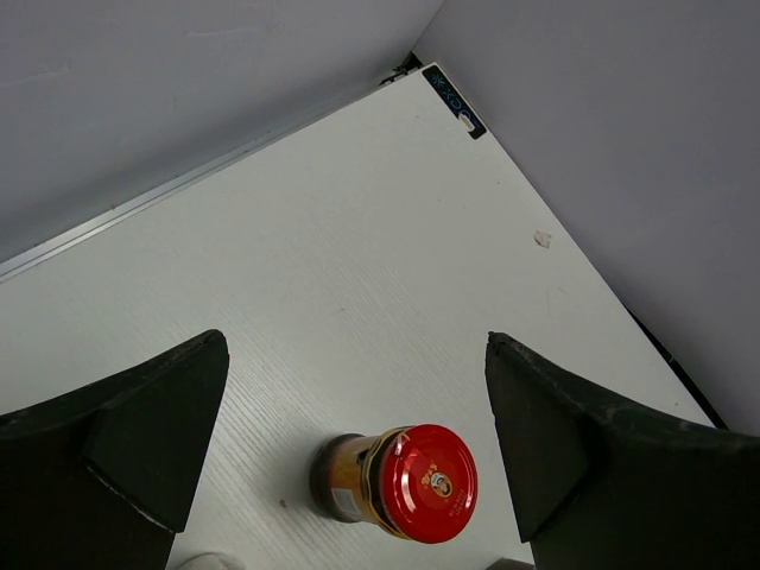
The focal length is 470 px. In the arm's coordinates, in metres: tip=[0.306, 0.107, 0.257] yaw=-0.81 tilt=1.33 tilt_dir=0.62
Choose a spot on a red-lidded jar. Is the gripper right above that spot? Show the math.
Red-lidded jar: pixel (407, 480)
Going straight down, the gripper lands at: (203, 425)
Gap right in the picture ≈ 0.091 m
Gap up in the picture ≈ -0.038 m
Picture right, in the arm's axes = (cos(yaw), sin(yaw)) = (cos(-0.81), sin(-0.81)) = (0.689, -0.724)
Picture up, in the arm's axes = (-sin(yaw), cos(yaw)) = (0.724, 0.689)
Move = gap right × picture right + gap up × picture up = 0.091 × (0.689, -0.724) + (-0.038) × (0.724, 0.689) = (0.035, -0.092) m
Goal = tip + move = (0.306, 0.107) + (0.035, -0.092) = (0.341, 0.015) m
Length of the move = √(0.035² + (-0.092)²) = 0.098 m
Lined up (within 0.02 m)? 0.098 ≥ 0.02, so no
